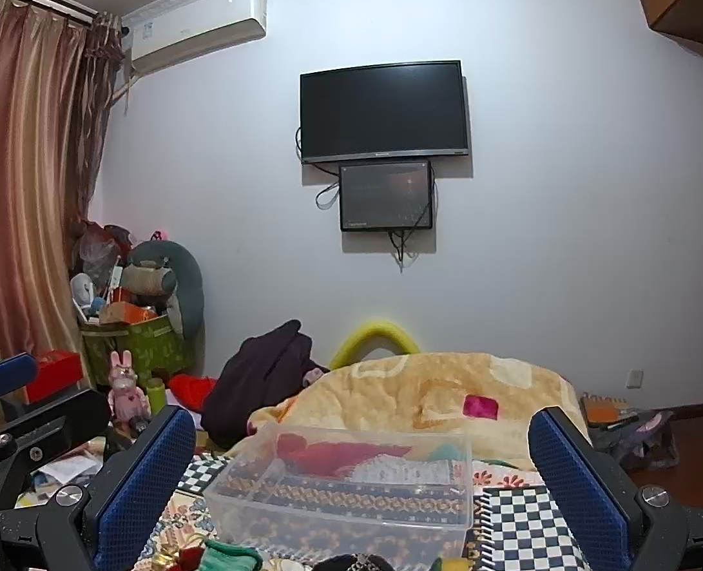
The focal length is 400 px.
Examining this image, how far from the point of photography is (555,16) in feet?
4.65

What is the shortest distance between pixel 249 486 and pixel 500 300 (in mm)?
1492

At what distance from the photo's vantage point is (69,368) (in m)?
1.05

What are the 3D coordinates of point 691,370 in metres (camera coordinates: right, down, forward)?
(1.772, 0.420, 1.476)

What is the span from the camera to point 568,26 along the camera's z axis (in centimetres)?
141.2

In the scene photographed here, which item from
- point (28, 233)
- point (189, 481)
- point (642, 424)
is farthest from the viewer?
point (28, 233)

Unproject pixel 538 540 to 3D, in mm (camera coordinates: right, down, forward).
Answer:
(193, 262, 317)

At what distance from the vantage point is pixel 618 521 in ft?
0.19

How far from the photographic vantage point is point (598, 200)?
1508 millimetres

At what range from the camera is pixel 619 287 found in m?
1.53

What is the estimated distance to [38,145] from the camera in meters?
1.44

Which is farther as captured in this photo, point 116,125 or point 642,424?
point 116,125

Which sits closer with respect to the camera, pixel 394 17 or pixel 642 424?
pixel 642 424

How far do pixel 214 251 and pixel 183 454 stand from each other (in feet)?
6.43

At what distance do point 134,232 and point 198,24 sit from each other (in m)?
1.22

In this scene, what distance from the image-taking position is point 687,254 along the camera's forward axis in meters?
1.42

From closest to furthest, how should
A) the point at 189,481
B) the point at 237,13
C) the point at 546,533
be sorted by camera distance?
the point at 546,533 → the point at 189,481 → the point at 237,13

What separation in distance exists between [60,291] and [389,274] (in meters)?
1.61

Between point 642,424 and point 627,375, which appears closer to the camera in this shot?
point 642,424

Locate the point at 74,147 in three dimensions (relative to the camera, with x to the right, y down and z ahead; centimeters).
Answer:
(-157.6, -80.2, 176.9)

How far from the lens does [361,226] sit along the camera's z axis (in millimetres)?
1690

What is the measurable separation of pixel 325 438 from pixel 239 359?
2.525 feet

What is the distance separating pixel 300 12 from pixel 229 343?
5.787 ft
